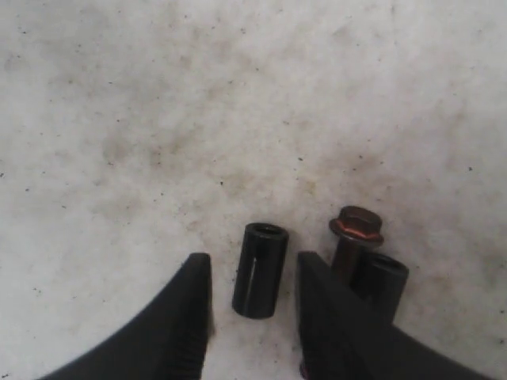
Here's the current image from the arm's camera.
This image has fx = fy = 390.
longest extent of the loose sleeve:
36 mm
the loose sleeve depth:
147 mm
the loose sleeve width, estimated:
17 mm
